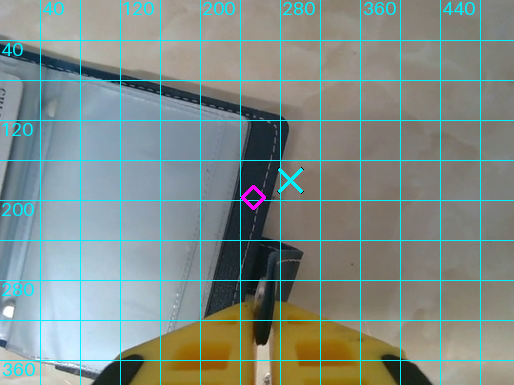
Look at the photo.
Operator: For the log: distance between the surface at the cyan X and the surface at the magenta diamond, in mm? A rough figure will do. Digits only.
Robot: 15
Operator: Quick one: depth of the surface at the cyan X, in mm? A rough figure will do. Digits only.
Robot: 119
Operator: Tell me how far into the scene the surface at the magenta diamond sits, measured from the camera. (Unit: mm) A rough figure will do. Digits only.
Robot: 118
